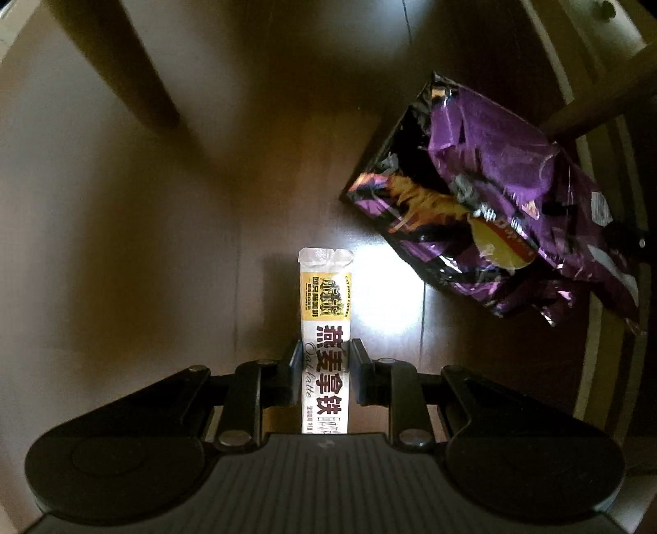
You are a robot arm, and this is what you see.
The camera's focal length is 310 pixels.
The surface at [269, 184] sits 21.5 cm from the camera.
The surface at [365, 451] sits 5.6 cm from the camera.
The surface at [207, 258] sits 21.1 cm from the camera.
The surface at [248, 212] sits 21.4 cm from the camera.
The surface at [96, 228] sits 20.3 cm from the camera.
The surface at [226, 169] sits 21.4 cm from the camera.
